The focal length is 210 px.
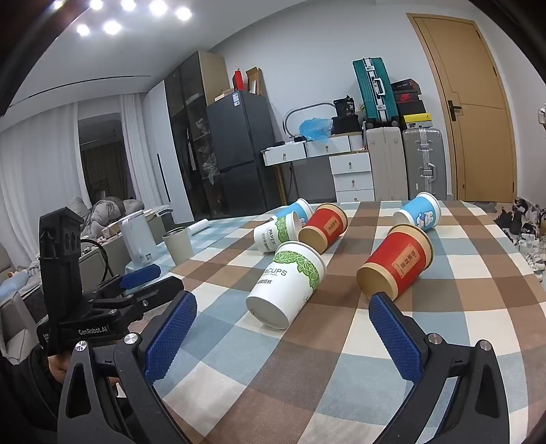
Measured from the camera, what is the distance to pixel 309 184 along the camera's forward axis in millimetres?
2442

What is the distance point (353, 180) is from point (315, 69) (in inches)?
57.97

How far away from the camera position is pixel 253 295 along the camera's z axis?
0.669 ft

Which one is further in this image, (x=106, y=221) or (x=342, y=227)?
(x=106, y=221)

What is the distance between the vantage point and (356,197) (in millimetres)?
1769

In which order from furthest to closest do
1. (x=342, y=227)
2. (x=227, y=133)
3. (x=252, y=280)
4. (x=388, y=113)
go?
(x=227, y=133) → (x=388, y=113) → (x=342, y=227) → (x=252, y=280)

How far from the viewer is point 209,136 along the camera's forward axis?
2.55 meters

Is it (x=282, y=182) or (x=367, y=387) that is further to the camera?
(x=282, y=182)

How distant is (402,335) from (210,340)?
21.6 cm

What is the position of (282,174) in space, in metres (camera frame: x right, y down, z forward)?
(-0.001, -0.730, 2.420)

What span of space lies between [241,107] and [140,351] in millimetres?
2400

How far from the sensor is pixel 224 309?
268 mm

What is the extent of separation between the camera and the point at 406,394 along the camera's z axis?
10.7 cm

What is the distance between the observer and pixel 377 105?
4.493ft

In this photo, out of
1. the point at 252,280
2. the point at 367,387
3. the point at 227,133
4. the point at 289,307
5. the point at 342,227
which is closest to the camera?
the point at 367,387

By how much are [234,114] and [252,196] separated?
97.9 cm

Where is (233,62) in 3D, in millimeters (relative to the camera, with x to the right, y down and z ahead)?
(-728, -2578, 2263)

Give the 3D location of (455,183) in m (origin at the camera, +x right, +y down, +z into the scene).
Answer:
(1.840, -0.552, 1.612)

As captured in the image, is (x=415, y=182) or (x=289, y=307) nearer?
(x=289, y=307)

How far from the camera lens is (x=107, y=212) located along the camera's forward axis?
1383 mm

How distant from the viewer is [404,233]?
0.22 meters

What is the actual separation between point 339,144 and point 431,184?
0.86m

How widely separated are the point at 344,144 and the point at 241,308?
1.73 m
